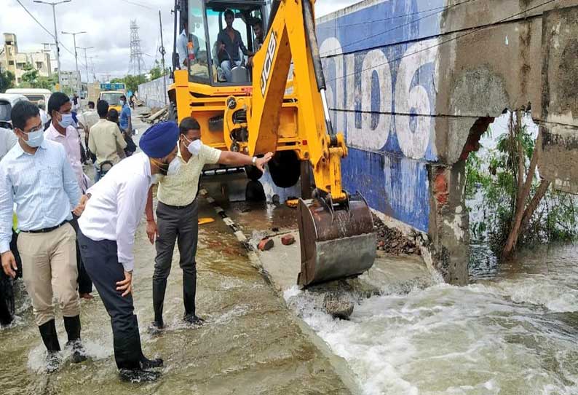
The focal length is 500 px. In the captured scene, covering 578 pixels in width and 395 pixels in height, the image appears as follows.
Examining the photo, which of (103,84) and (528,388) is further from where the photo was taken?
(103,84)

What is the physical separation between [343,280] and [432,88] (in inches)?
97.0

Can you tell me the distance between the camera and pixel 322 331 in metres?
4.52

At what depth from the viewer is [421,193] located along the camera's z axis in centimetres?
615

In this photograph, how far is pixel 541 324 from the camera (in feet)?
15.4

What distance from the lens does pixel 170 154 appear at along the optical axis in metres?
3.67

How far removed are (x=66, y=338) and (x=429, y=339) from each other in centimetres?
319

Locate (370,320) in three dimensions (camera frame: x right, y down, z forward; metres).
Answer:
(0.78, 1.17, 4.76)

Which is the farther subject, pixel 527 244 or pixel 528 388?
pixel 527 244

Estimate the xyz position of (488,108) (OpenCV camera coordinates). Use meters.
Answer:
(2.02, -0.90, 5.08)

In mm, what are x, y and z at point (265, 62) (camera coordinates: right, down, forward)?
(-273, -1558, 5777)

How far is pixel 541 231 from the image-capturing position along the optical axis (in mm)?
7238

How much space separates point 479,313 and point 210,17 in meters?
6.32

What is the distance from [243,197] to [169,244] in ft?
19.2

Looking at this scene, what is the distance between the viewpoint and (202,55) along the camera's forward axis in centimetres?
833

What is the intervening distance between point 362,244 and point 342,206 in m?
0.38

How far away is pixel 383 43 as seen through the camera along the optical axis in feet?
22.2

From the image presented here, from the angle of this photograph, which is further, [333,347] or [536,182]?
[536,182]

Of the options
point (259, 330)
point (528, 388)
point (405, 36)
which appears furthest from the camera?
point (405, 36)

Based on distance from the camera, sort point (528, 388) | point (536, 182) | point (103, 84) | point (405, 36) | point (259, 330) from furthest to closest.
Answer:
1. point (103, 84)
2. point (536, 182)
3. point (405, 36)
4. point (259, 330)
5. point (528, 388)

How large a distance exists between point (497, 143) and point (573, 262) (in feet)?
6.18

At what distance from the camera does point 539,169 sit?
421cm

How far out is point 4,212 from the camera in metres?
3.78
